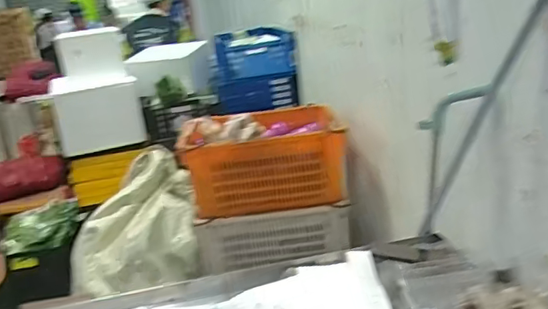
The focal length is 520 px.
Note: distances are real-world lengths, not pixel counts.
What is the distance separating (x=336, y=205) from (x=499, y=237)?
817 mm

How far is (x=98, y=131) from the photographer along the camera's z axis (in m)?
2.625

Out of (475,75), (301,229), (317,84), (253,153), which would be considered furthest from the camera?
(317,84)

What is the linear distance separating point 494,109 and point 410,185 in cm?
65.1

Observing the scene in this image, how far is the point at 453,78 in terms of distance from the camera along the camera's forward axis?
1.302 meters

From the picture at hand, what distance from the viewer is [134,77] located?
8.385 ft

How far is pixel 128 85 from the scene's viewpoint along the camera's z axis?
2584 mm

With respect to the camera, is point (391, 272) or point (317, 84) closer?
point (391, 272)

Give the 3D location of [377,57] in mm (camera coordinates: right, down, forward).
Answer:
(370, -347, 1865)

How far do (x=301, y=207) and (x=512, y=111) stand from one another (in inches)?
40.78

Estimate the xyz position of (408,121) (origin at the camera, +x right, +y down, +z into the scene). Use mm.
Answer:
(404, -100, 1573)

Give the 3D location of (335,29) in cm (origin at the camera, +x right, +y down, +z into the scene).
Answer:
(25.2, -50.9, 213.4)

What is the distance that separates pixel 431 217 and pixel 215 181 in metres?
0.843

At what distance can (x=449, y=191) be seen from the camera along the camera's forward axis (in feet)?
3.965

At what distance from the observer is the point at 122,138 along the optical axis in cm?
266.5

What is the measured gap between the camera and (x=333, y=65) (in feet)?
7.210

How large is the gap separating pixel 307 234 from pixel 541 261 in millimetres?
1048

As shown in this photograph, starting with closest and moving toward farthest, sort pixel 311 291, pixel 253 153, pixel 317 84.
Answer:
pixel 311 291, pixel 253 153, pixel 317 84

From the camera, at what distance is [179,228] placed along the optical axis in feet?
6.847

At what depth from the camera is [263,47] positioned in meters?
2.854

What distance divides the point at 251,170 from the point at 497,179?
36.59 inches

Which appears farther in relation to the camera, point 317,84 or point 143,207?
point 317,84
